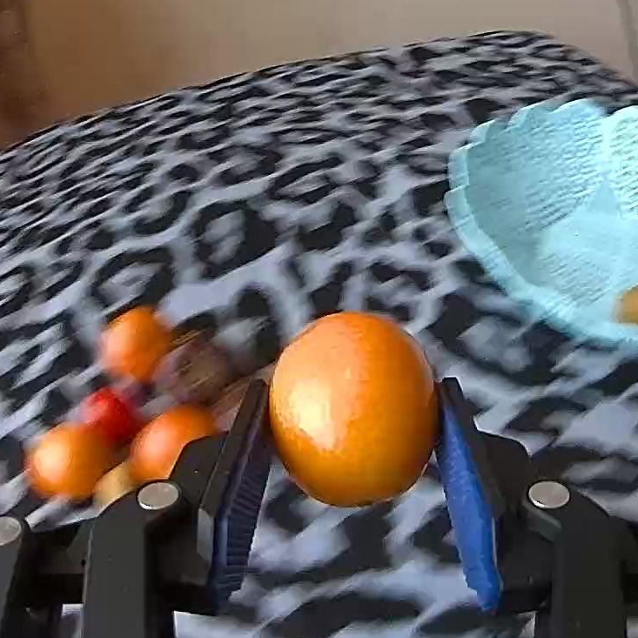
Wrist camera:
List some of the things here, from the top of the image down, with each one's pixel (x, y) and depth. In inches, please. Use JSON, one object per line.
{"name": "small brown fruit", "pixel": [196, 370], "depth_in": 9.7}
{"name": "red cherry tomato", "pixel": [105, 411], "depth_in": 9.1}

